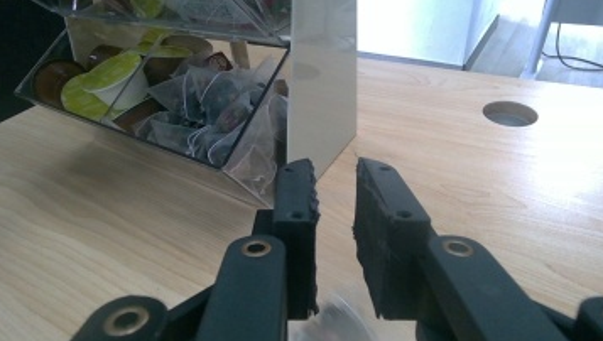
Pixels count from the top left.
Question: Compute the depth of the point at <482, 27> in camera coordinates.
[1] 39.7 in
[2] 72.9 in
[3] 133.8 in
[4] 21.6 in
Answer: 2

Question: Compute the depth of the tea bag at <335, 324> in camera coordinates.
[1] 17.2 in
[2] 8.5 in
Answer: 2

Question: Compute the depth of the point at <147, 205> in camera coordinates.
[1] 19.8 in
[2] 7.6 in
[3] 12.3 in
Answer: 3

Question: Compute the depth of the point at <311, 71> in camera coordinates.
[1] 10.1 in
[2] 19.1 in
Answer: 1

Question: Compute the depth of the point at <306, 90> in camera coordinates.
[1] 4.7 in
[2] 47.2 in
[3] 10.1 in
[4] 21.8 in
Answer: 3

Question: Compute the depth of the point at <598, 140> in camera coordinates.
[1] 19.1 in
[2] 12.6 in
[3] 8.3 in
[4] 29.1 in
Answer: 2

